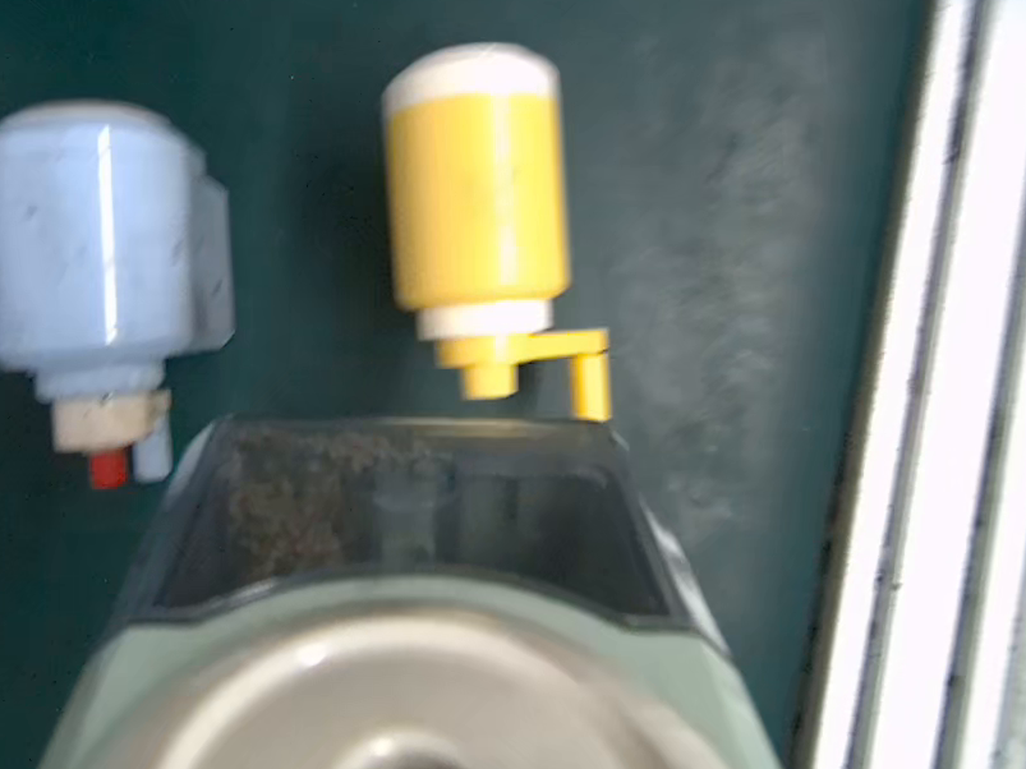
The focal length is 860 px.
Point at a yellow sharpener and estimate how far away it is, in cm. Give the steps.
Location: (469, 107)
Edges: (394, 260), (565, 227)
Size in pixels = √((565 - 394)² + (260 - 227)²) = 174 px
True size ≈ 4.6 cm
Distance = focal length · true size / size in pixels = 860 · 4.6 / 174 = 22.7 cm
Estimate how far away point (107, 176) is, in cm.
21.7
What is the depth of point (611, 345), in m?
0.299
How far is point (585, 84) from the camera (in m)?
0.305
